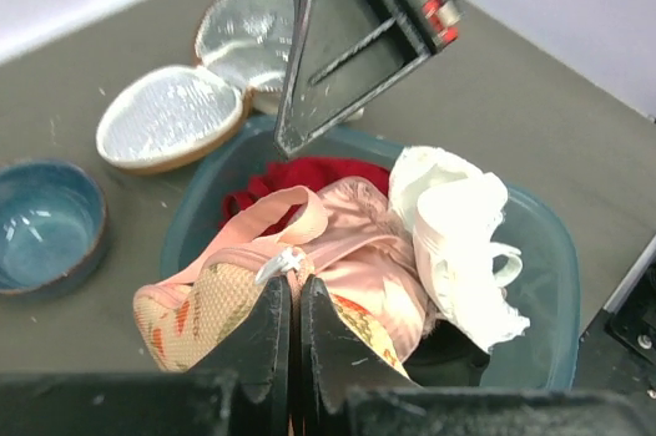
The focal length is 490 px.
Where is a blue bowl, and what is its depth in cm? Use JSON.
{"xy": [20, 227], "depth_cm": 47.9}
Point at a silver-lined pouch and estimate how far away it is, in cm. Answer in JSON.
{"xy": [170, 115], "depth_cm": 49.7}
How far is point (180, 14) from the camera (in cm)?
68.7
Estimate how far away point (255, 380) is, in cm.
7.4
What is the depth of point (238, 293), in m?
0.17
